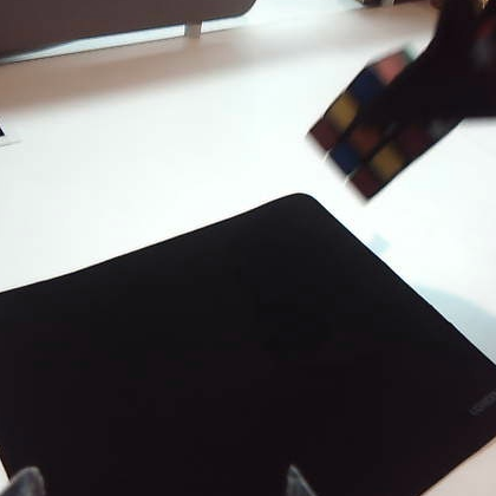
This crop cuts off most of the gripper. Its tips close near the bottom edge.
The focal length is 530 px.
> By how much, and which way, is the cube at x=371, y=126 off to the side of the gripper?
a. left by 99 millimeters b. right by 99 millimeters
b.
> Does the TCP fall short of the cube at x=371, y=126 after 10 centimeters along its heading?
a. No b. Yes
b.
